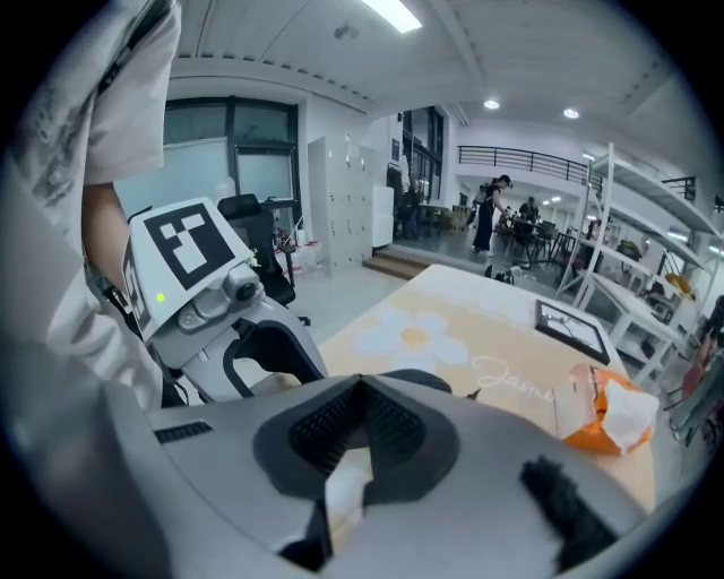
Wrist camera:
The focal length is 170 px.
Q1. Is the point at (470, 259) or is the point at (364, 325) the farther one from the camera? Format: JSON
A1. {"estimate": "point at (470, 259)"}

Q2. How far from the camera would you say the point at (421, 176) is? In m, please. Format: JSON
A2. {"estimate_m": 3.73}

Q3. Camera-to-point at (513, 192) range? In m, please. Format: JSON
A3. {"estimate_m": 2.98}

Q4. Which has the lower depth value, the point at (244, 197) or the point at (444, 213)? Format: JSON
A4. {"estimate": "point at (244, 197)"}

